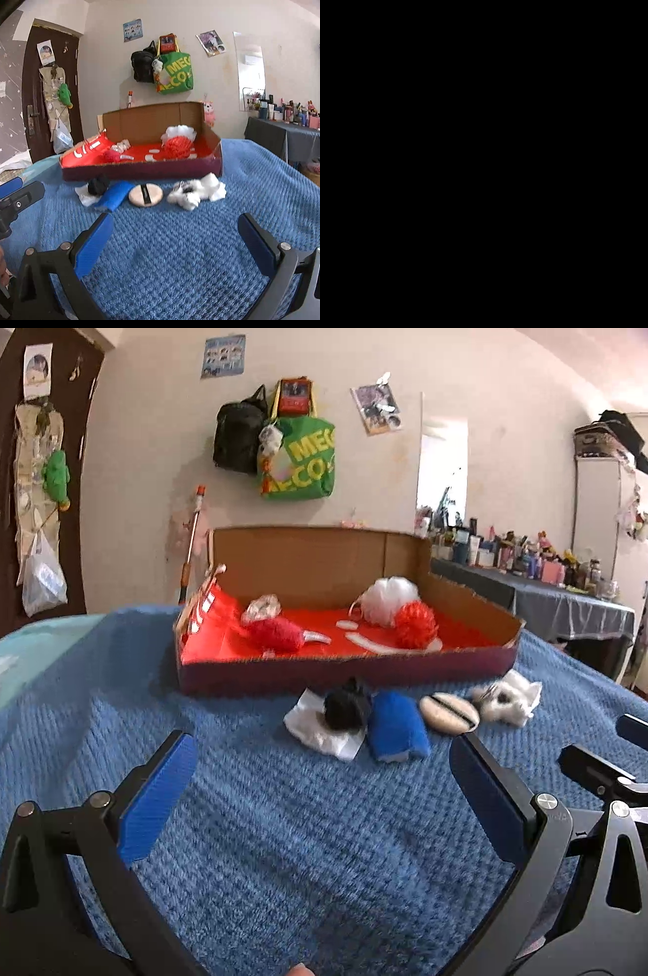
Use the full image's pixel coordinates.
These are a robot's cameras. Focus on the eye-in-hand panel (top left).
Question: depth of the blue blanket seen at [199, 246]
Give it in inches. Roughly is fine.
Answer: 5

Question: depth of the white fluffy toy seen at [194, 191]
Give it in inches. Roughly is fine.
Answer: 8

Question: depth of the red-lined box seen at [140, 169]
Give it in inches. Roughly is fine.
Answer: 11

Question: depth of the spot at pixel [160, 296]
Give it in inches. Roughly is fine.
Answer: 3

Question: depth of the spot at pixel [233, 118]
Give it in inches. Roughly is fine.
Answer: 51

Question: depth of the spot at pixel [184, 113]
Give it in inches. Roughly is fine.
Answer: 19

